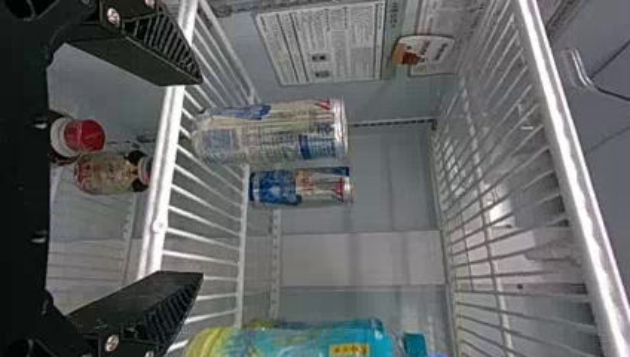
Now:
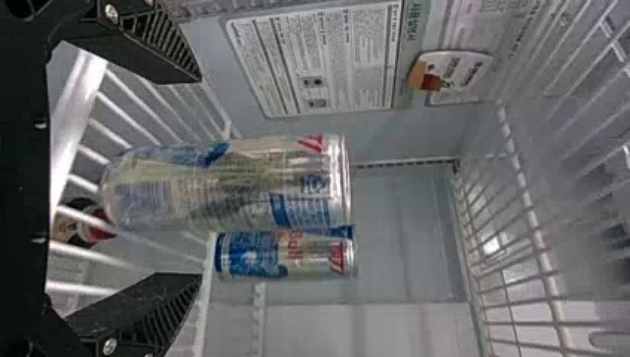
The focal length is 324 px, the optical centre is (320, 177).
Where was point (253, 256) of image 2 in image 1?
[277, 189]
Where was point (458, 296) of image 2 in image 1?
[431, 226]
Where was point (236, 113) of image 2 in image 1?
[259, 83]
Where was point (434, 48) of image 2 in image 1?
[411, 33]
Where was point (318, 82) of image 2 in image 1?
[323, 58]
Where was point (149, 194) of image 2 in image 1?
[222, 137]
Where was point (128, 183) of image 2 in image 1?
[209, 130]
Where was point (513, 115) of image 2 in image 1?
[469, 83]
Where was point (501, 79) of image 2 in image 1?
[462, 56]
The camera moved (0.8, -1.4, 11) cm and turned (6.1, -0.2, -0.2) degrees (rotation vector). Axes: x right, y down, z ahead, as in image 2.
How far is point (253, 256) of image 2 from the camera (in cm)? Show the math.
In image 1: (277, 189)
Lens distortion: small
With the camera's turn undone = (277, 189) rotated by (-6.1, 0.2, 0.2) degrees = (278, 224)
Disparity in y = 224 − 256 = -32 px
Pixels from centre = 224 − 177 = 47 px
Depth = (focal length × move down − pixels from centre × move ahead) ÷ disparity = (324 × (-1.4) − 47 × 11) ÷ (-32) = (-453.6 − 517) ÷ (-32) = -970.6 ÷ (-32) = 30.3 cm
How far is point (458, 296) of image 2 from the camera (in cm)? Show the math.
In image 1: (431, 226)
Lens distortion: small
With the camera's turn undone = (431, 226) rotated by (-6.1, 0.2, 0.2) degrees = (435, 262)
Disparity in y = 262 − 296 = -34 px
Pixels from centre = 262 − 177 = 85 px
Depth = (focal length × move down − pixels from centre × move ahead) ÷ disparity = (324 × (-1.4) − 85 × 11) ÷ (-34) = (-453.6 − 935) ÷ (-34) = -1388.6 ÷ (-34) = 40.8 cm
